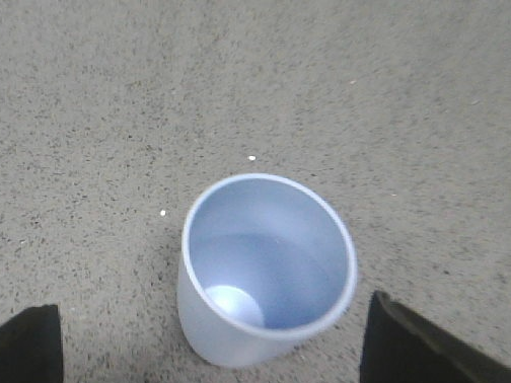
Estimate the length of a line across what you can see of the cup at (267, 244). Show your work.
Real size ≈ 8.5 cm
Endpoints: (267, 174), (267, 359)
Apparent size = 359 − 174 = 185 px
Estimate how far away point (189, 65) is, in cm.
41.2
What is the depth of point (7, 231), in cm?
31.2
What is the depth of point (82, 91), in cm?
37.9
